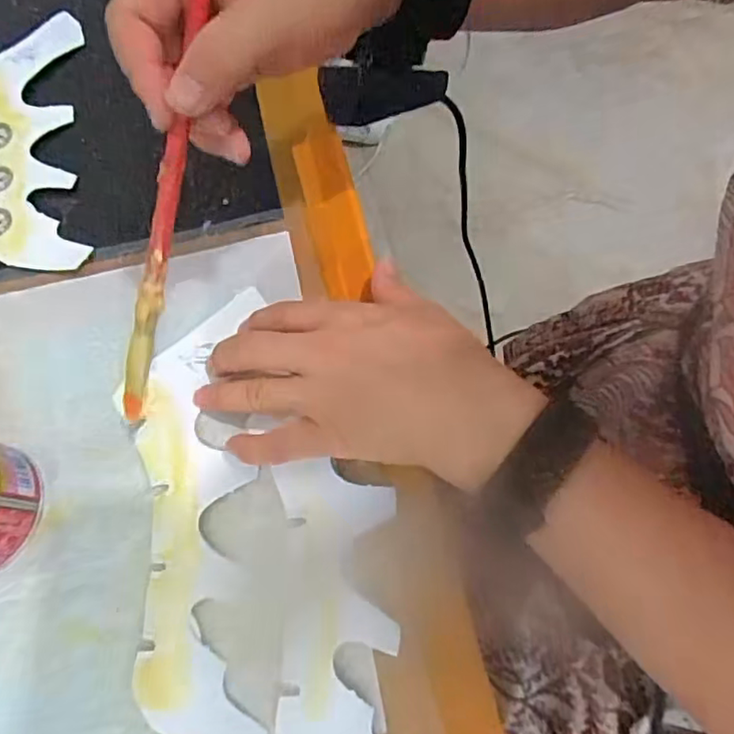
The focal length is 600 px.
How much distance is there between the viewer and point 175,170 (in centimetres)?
24.1

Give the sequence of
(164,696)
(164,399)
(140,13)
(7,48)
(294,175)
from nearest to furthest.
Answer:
(140,13), (164,696), (164,399), (294,175), (7,48)

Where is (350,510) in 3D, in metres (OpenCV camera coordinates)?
(-0.008, 0.068, 0.295)

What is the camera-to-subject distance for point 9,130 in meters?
0.389

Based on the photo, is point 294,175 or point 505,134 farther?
point 505,134

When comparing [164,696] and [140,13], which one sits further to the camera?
[164,696]

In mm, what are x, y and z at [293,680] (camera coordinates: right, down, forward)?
(-32, 135, 271)

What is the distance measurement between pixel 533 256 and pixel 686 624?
114.1 cm

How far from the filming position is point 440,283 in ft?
4.090

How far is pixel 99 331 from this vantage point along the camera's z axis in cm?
33.5

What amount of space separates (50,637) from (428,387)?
210 millimetres

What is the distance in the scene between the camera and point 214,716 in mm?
270

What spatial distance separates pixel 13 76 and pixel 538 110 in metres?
1.028

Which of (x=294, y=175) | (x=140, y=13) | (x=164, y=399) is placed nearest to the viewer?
(x=140, y=13)

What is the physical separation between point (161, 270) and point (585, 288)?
118.1 cm

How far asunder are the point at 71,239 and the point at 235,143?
170 millimetres

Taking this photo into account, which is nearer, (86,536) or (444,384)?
(444,384)

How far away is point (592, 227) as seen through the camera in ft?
4.155

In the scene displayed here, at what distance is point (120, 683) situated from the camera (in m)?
0.276

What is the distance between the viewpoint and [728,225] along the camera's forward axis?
0.248 m

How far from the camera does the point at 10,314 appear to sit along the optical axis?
1.128 feet

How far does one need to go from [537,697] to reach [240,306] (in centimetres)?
31.2

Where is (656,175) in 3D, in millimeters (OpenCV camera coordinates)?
(614, -414, 1247)
